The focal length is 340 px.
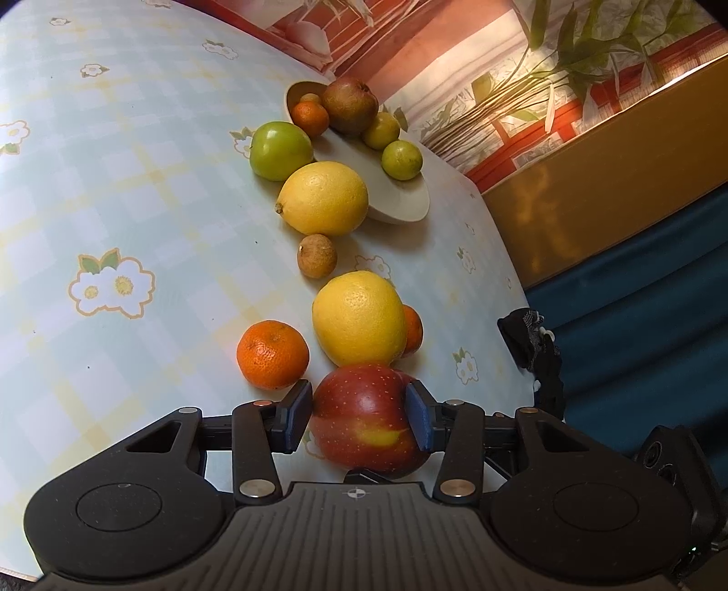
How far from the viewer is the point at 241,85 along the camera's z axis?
267 mm

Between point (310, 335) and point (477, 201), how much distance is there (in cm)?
55.1

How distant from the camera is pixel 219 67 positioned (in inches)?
10.07

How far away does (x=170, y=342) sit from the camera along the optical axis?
0.486ft

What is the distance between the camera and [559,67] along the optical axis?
475 mm

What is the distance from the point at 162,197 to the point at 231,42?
275 mm

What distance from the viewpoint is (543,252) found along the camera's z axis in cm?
84.4

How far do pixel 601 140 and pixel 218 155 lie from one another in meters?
0.86

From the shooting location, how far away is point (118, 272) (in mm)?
140

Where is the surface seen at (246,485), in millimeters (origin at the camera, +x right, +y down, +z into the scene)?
(-23, 37, 61)

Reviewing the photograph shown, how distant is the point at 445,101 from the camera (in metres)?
0.58

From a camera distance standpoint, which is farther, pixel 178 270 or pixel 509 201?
pixel 509 201

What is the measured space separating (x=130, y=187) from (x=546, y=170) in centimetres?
87.5

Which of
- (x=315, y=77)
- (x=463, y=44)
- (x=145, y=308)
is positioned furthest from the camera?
(x=463, y=44)

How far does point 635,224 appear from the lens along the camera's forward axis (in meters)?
0.67

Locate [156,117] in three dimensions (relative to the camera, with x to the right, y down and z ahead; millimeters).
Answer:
(-144, -137, 186)

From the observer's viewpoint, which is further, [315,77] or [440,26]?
[440,26]

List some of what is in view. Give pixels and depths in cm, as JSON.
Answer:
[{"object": "red apple", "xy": [364, 423], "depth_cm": 14.0}, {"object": "big yellow citrus", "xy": [360, 318], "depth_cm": 18.3}, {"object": "black strap", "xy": [530, 341], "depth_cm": 43.2}, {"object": "beige plate", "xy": [401, 205], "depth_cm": 35.8}, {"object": "small brown fruit", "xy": [317, 256], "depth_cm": 21.4}, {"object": "lemon", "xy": [323, 198], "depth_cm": 20.8}]
